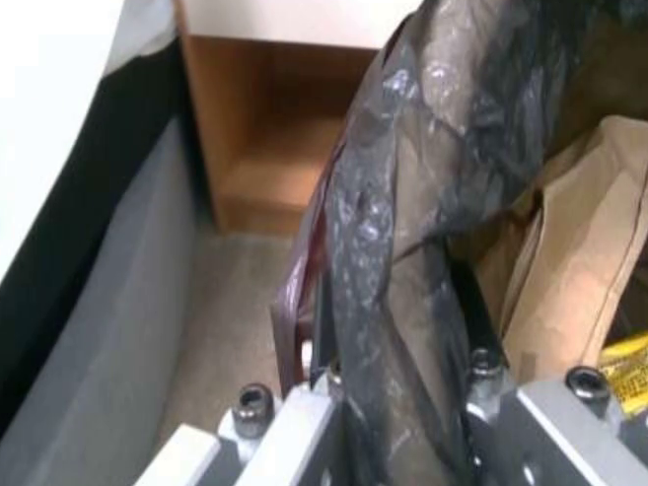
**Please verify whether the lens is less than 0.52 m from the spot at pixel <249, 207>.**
No

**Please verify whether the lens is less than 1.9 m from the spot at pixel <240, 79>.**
Yes

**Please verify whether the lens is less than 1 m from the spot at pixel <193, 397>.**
Yes

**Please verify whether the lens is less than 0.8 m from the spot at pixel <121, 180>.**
Yes

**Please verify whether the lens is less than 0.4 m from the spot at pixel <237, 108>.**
No

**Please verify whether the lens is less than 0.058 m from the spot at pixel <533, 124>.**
No

